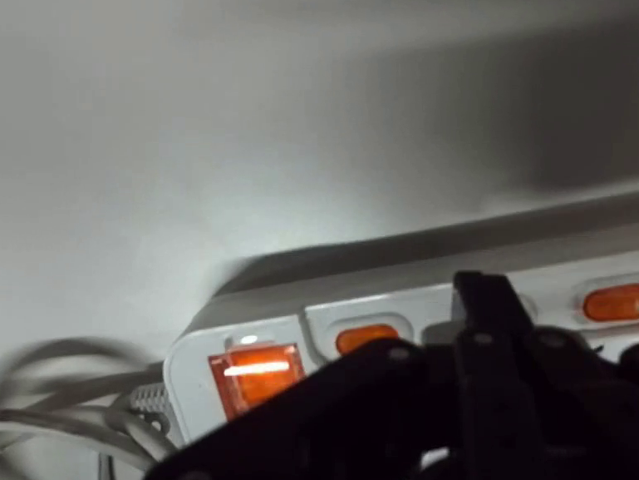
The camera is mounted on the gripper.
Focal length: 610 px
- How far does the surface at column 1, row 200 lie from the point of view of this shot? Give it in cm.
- The surface at column 1, row 200 sits about 25.5 cm away.
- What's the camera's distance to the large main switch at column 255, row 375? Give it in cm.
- It's roughly 21.8 cm from the lens.
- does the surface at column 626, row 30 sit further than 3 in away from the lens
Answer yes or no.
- yes
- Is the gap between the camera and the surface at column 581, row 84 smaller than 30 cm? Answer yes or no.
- yes
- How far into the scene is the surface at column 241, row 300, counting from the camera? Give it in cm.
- Looks like 23.5 cm.
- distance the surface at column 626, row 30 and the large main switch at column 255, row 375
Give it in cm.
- It comes to 17.5 cm.
